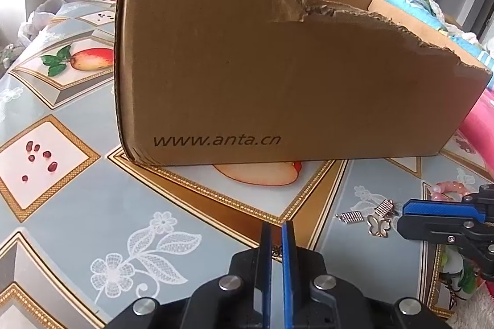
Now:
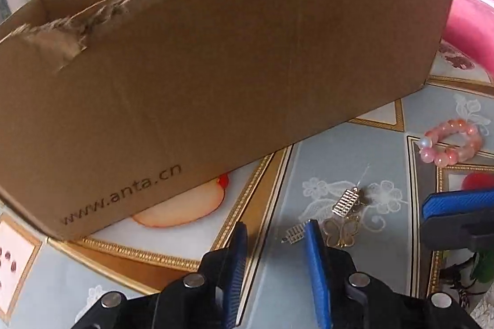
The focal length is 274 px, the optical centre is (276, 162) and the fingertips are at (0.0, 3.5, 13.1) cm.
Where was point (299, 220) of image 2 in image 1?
[351, 209]
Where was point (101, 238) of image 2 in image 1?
[178, 173]
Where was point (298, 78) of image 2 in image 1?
[378, 112]
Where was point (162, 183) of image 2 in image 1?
[259, 146]
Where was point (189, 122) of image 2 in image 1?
[310, 109]
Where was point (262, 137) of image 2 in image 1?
[337, 144]
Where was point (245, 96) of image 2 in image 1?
[349, 109]
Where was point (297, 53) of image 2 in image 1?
[386, 95]
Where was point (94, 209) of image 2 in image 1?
[193, 143]
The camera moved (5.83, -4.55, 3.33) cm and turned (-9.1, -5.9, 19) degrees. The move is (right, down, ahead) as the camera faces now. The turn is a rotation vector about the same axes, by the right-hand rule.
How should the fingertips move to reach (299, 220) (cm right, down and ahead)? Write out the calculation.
Match in image 1: (351, 209)
Lens distortion: small
With the camera's turn undone = (351, 209) rotated by (9.1, 5.9, -19) degrees = (386, 134)
Disparity in x = 386 − 299 = 87 px
Pixels from centre = 386 − 276 = 110 px
Depth = (focal length × move right − pixels from centre × move ahead) / disparity = (274 × 5.83 − 110 × 3.33) / 87 = (1597.42 − 366.3) / 87 = 1231.12 / 87 = 14.2 cm
Right of the camera = (x − centre x) × depth / focal length = (299 − 276) × 14.2 / 274 = 1.2 cm
Down from the camera = (y − centre y) × depth / focal length = (220 − 162) × 14.2 / 274 = 3.0 cm
Offset = (right, down, depth) − fingertips = (1.2, 3.0, 14.2) − (0.0, 3.5, 13.1) = (1.2, -0.5, 1.1) cm
Between the fingers? maybe
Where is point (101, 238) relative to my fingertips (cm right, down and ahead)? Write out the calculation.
Match in image 1: (178, 173)
Lens distortion: too large to triangulate
Depth ≈ 12.8 cm
Right of the camera ≈ -10.0 cm
Down from the camera ≈ 4.3 cm
Offset = (right, down, depth) − fingertips = (-10.0, 4.3, 12.8) − (0.0, 3.5, 13.1) = (-10.0, 0.8, -0.3) cm
Between the fingers? no
